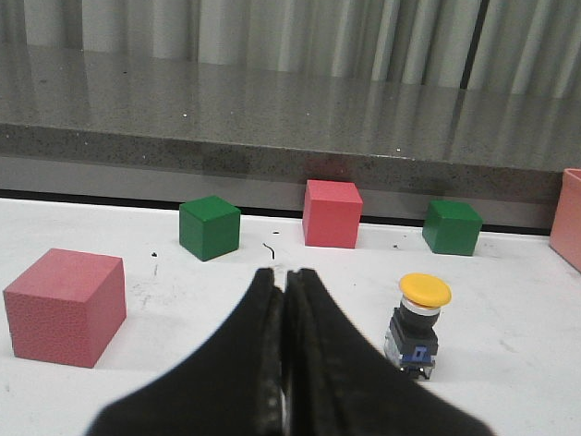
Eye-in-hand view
Query: Need depth of point <146, 28> from the camera. No need to be exact. Reply in plain English.
Result: The range from the camera to point <146, 28> is 1080 mm.
Query: How far back from the lens is point <453, 260>? No need to be exact. Reply in plain English.
Result: From the lens, point <453, 260> is about 530 mm away.
Query: What's the range from the camera to point <275, 174>? No need to be exact. Reply in plain English.
Result: The distance from the camera to point <275, 174> is 564 mm.
Query: Where along the depth axis is point <441, 41>, counting from the camera? No need to be exact. Reply in plain English.
Result: The z-distance from the camera to point <441, 41> is 1115 mm.
Query: Who's farther from the camera here, point <474, 414> or point <530, 321>? Reply in plain English.
Result: Of point <474, 414> and point <530, 321>, the more remote from the camera is point <530, 321>.
